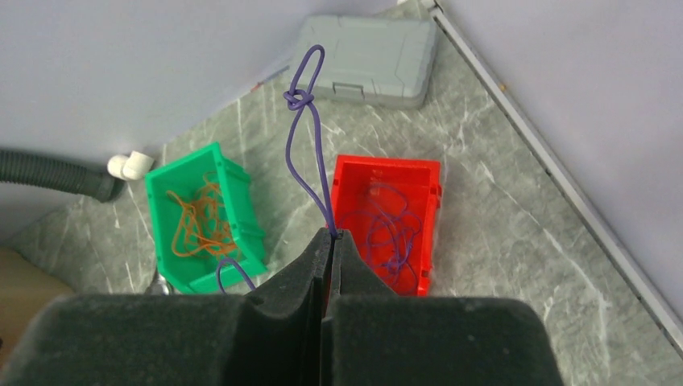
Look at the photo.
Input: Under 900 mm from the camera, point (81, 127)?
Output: yes
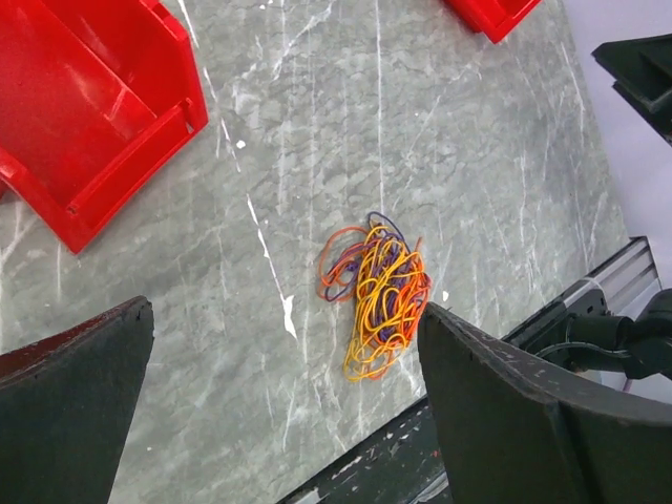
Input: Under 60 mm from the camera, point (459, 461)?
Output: no
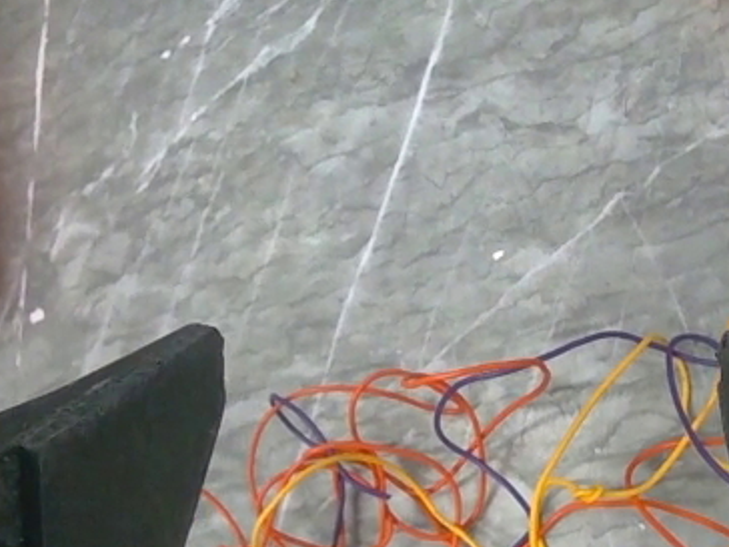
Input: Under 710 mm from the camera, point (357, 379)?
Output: yes
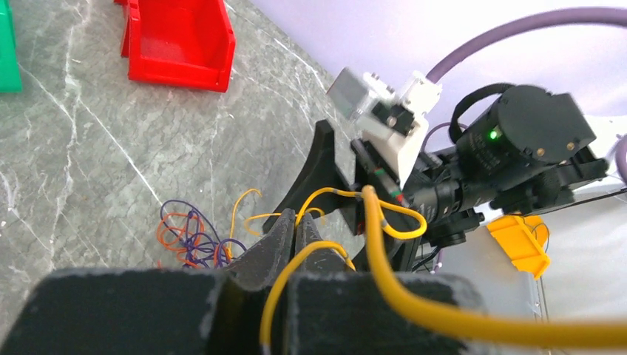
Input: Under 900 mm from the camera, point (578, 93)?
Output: yes
